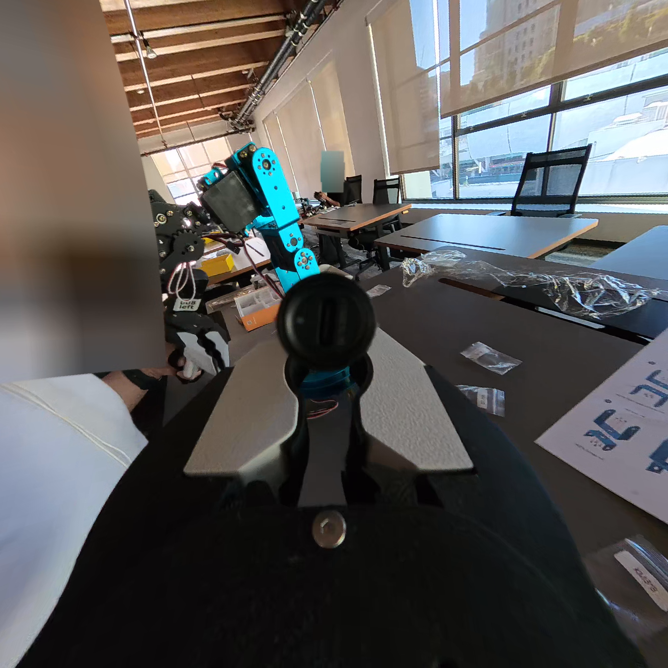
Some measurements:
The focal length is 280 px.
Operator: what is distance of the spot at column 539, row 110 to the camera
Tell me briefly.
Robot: 2.86 m, roughly.
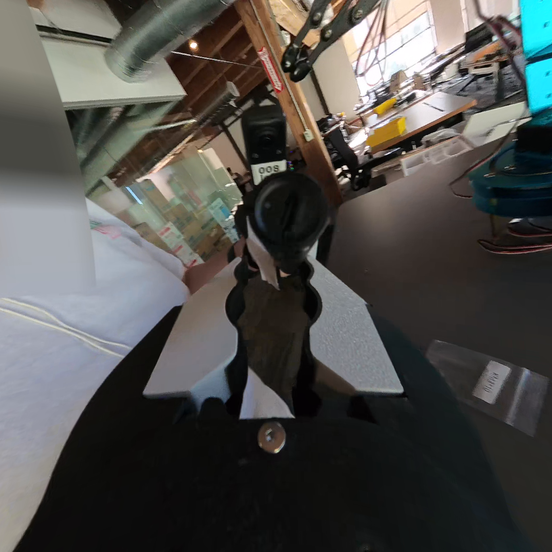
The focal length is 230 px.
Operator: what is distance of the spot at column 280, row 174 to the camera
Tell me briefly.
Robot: 0.10 m, roughly.
